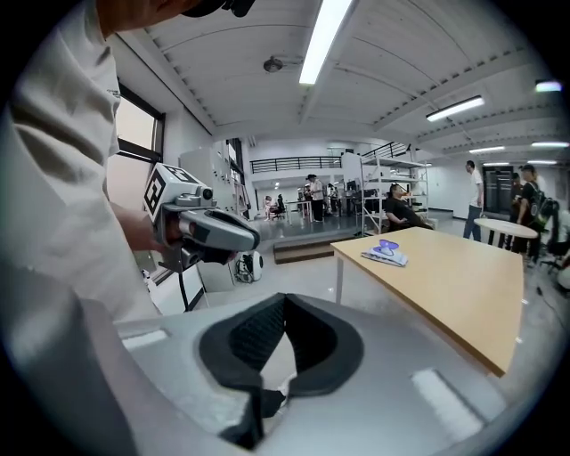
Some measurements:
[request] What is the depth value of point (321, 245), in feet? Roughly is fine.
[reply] 9
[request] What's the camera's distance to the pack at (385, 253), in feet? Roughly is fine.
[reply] 2
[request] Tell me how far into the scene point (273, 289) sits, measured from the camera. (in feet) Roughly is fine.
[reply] 6
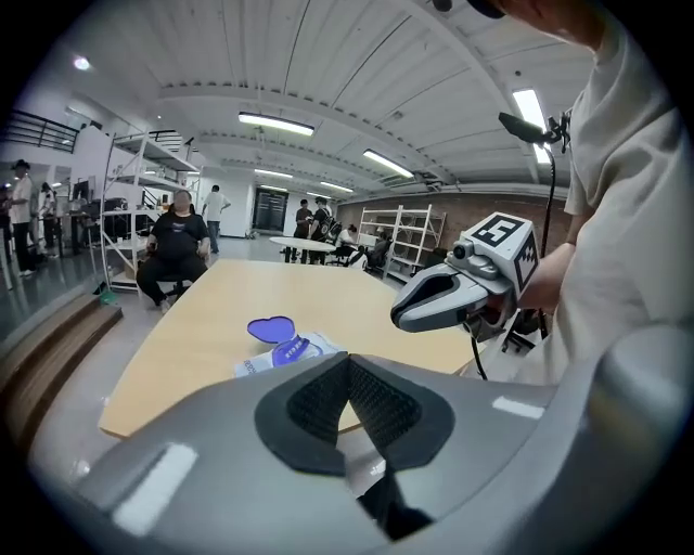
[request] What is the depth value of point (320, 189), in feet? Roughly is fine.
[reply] 18
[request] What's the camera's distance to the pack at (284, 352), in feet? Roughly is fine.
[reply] 1
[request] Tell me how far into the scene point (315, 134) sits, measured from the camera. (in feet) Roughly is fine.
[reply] 9
